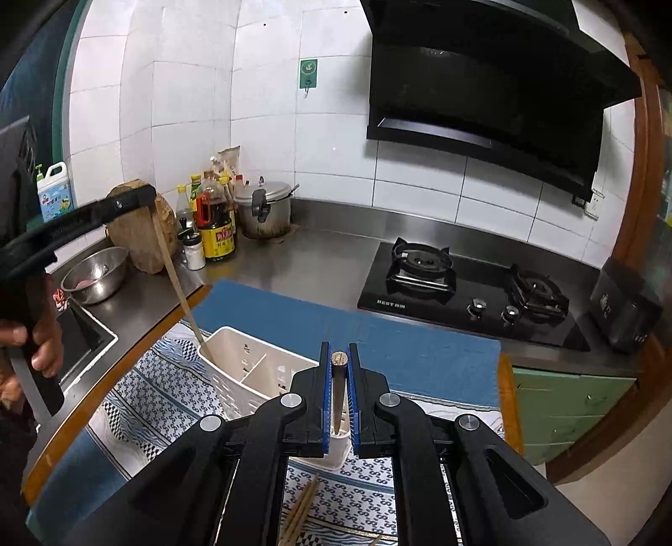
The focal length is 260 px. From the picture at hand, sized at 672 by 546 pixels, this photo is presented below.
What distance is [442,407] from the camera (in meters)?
0.37

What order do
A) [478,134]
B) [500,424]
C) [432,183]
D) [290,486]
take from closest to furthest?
[290,486] → [500,424] → [478,134] → [432,183]

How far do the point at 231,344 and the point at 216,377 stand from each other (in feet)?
0.19

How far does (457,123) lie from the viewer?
2.151 ft

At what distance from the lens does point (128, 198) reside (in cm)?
14.2

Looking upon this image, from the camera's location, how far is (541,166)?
2.015 feet

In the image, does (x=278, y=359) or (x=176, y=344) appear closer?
(x=278, y=359)

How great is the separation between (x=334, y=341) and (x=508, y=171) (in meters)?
0.86

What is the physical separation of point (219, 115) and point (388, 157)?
72.7cm

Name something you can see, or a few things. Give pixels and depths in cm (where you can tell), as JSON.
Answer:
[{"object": "steel bowl", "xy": [97, 273]}, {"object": "patterned cloth", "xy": [160, 387], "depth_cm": 35.7}, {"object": "round chopping block", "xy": [139, 235], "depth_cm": 62.3}, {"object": "steel counter", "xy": [315, 261], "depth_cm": 81.9}, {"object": "gas hob", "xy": [475, 294]}, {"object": "sink", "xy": [84, 336]}]

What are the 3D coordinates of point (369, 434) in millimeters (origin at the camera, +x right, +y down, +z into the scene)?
(10, 41, 64)

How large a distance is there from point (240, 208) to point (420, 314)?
697mm

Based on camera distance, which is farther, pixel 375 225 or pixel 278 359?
pixel 375 225

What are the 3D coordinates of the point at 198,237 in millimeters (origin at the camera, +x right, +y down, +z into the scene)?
(-420, -148, 711)

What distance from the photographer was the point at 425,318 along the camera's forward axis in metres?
0.60

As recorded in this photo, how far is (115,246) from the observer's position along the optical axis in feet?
2.27

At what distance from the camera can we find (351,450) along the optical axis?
310mm

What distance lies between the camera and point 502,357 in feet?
1.53
